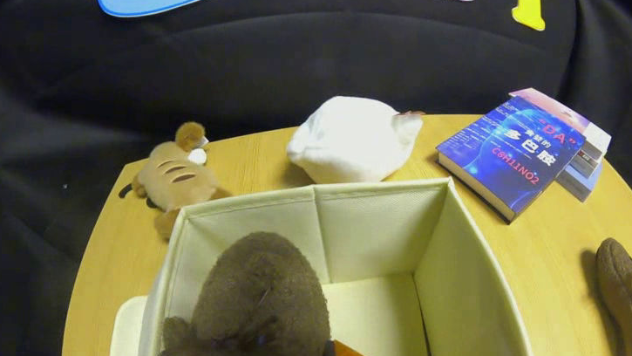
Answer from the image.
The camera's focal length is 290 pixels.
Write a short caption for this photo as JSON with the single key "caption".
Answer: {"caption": "Soft toys, a blue book and an open cream box on a table in front of black fabric"}
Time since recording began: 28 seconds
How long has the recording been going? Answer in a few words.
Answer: 28 seconds
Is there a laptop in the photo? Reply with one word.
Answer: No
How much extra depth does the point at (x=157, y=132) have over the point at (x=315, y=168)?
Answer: ~0.215 m.
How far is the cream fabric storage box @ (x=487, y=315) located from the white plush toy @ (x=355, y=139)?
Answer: ~0.259 m.
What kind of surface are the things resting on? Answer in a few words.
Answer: A light wooden table
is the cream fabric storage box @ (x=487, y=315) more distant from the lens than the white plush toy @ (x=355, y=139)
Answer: No.
